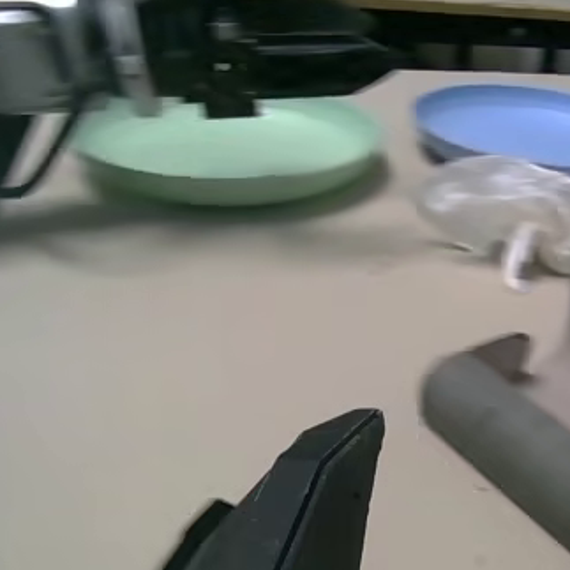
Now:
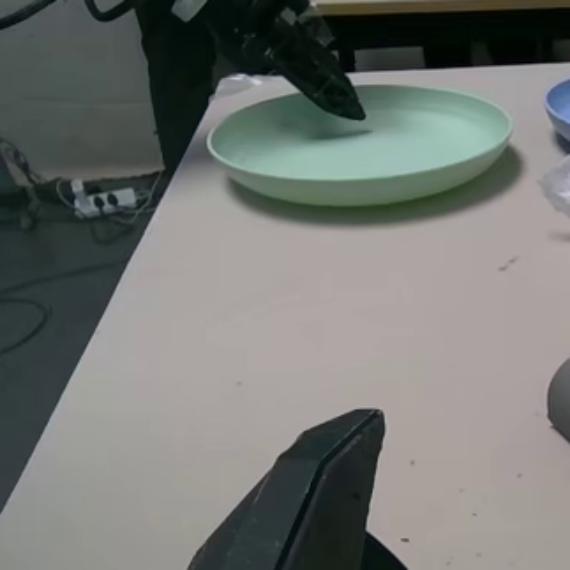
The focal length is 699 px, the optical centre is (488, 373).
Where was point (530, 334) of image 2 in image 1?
[403, 337]
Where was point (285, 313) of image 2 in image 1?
[160, 312]
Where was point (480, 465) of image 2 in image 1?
hidden
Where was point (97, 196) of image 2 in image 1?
out of view
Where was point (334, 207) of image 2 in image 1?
[205, 206]
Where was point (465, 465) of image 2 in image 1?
hidden
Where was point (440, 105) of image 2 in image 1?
[309, 106]
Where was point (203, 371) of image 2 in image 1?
[79, 370]
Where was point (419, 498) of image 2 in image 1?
hidden
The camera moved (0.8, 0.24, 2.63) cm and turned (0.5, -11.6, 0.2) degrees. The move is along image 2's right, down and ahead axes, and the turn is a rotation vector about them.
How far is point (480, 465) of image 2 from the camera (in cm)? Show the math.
In image 1: hidden, so can't triangulate
Depth ≈ 22.4 cm
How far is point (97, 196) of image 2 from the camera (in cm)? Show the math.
In image 1: out of view, so can't triangulate
Depth ≈ 223.1 cm
